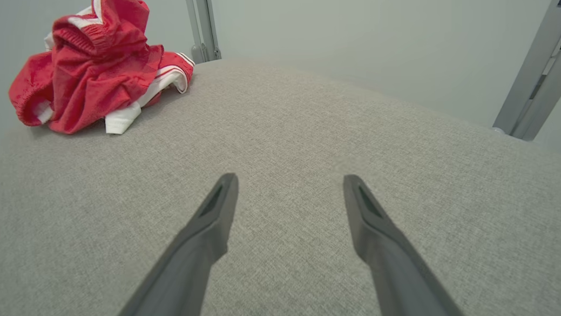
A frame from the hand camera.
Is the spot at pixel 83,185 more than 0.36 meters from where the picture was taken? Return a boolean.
False
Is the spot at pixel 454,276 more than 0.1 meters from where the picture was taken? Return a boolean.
True
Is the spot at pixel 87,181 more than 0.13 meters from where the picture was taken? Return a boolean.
True
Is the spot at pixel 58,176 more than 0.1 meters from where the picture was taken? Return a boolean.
True
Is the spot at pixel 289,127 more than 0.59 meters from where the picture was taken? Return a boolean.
False
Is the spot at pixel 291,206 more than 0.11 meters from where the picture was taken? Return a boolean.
True
